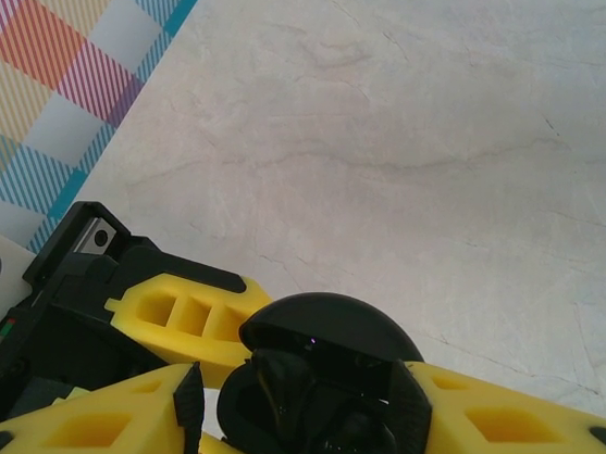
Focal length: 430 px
From the lens, the black earbuds located at (285, 388) is about 3.8 inches away.
Along the camera's viewing axis, the spot at pixel (229, 91) is 20.9 inches out.
Comparing the spot at pixel (397, 298) and the spot at pixel (450, 374), the more distant object is the spot at pixel (397, 298).
The distance between the lens and the spot at pixel (225, 246) is 18.1 inches.
The spot at pixel (162, 30) lies at roughly 26.3 inches from the camera.
The camera sees the spot at pixel (237, 30) at a depth of 22.0 inches.
Looking through the camera, the spot at pixel (94, 17) is about 23.0 inches away.
The actual distance between the black earbuds located at (285, 388) and the spot at pixel (94, 17) is close to 25.9 inches.
